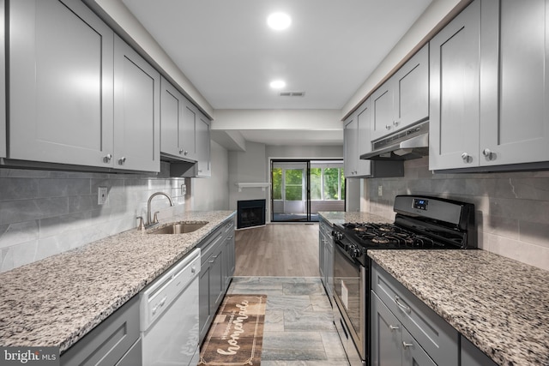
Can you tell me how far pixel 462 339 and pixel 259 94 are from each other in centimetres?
274

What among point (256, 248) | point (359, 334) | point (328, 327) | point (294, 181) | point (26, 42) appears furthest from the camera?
point (294, 181)

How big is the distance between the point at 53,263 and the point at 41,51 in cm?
98

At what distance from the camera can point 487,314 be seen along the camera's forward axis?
75cm

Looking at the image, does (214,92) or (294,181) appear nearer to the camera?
(214,92)

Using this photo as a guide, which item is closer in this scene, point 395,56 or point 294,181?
point 395,56

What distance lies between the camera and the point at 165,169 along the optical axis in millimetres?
2762

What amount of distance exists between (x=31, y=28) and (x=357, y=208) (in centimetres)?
753

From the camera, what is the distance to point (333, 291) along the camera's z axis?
7.73ft

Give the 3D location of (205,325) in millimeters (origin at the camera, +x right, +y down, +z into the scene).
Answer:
(-557, 1148, 1927)

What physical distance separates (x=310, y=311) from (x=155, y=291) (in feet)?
6.00

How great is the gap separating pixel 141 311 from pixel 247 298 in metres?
1.89

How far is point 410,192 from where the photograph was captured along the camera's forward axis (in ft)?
7.50

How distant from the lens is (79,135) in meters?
1.13

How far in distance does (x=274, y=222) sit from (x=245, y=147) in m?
2.44

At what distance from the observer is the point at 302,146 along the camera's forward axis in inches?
291

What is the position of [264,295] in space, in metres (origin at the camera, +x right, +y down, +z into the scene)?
(-0.12, 1.32, 2.80)

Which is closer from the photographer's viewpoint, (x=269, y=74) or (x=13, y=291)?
(x=13, y=291)

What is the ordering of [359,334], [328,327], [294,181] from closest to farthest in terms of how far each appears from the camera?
[359,334]
[328,327]
[294,181]

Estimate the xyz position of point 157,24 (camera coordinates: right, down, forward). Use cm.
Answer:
(-79, -107, 161)

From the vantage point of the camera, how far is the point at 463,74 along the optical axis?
1201 mm

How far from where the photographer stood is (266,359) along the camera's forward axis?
1810mm

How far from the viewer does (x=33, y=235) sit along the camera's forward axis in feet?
3.98
